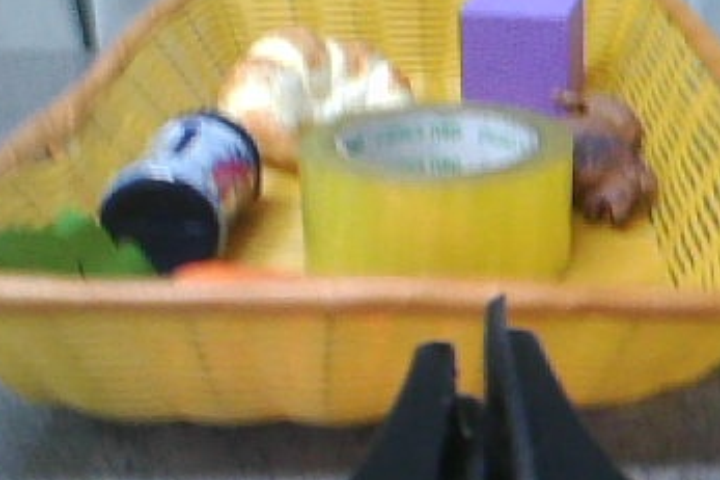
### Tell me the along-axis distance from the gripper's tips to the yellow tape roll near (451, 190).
9.1 inches

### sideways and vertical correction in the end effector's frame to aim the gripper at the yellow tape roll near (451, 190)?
left: 0.3 inches and down: 2.9 inches

